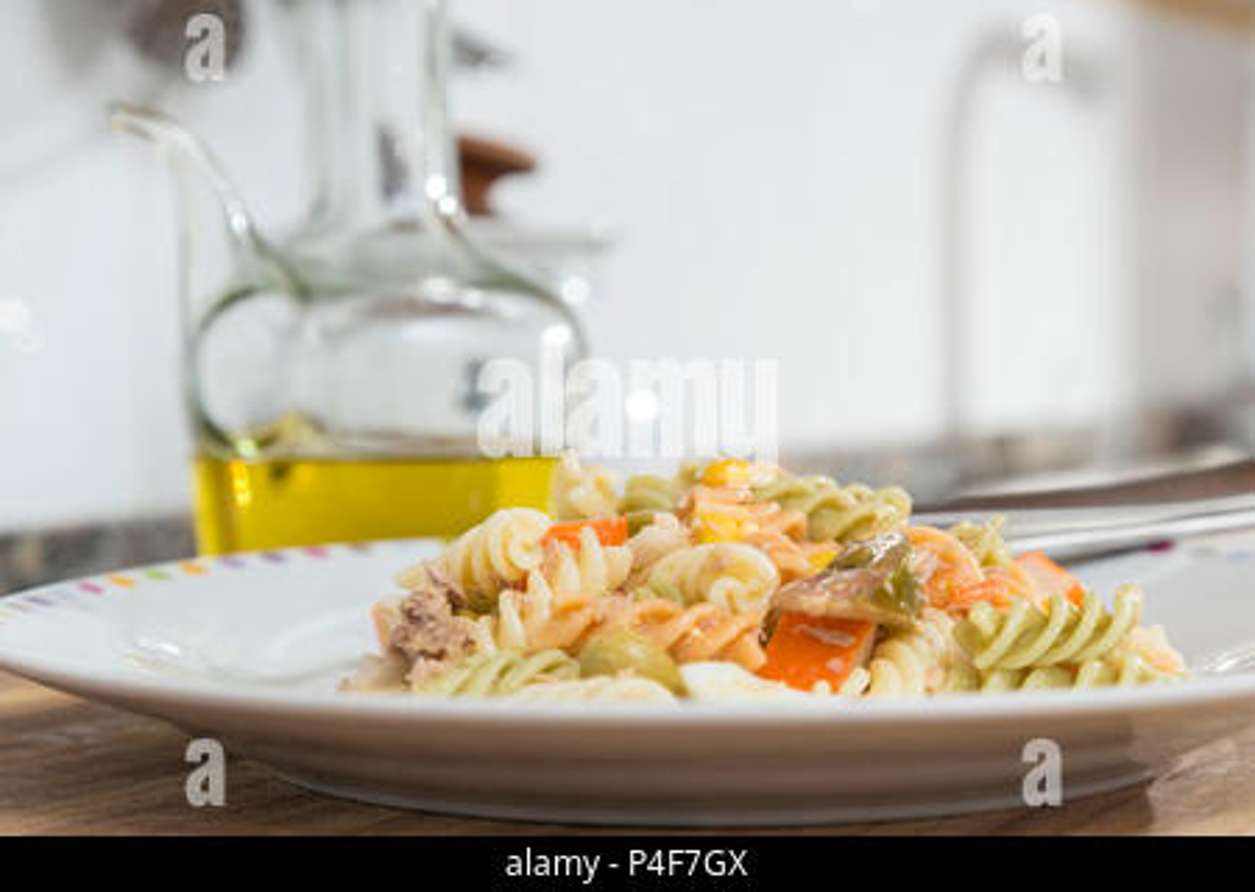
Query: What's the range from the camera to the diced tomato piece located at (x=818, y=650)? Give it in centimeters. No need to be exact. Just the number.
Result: 45
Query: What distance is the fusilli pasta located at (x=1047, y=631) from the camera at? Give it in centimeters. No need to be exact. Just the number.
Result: 44
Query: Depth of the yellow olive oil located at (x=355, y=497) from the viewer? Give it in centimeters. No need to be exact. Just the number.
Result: 68
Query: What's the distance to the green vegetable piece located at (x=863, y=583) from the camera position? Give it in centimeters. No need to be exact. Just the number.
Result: 43
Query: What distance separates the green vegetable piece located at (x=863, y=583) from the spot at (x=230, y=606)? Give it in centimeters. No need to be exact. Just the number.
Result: 15
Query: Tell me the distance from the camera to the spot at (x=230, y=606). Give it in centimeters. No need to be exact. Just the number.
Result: 52
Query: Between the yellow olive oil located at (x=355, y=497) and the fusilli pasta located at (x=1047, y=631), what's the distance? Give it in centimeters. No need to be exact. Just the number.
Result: 29
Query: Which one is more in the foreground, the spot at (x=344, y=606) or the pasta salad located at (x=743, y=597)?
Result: pasta salad located at (x=743, y=597)
